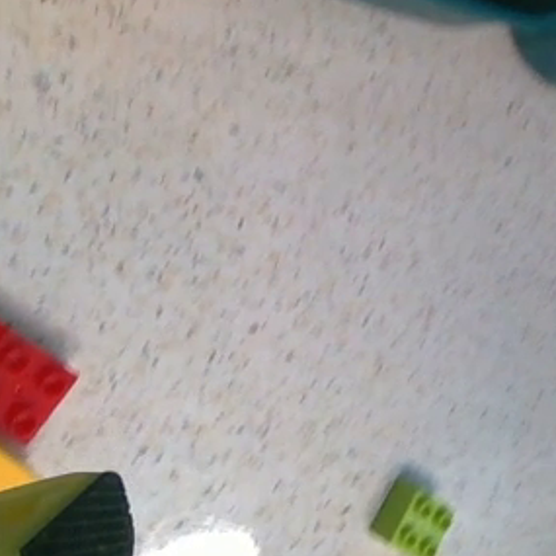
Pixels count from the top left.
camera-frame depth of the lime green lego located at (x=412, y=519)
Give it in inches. approximately 15.2 in
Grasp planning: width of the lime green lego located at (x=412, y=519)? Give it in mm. approximately 36 mm
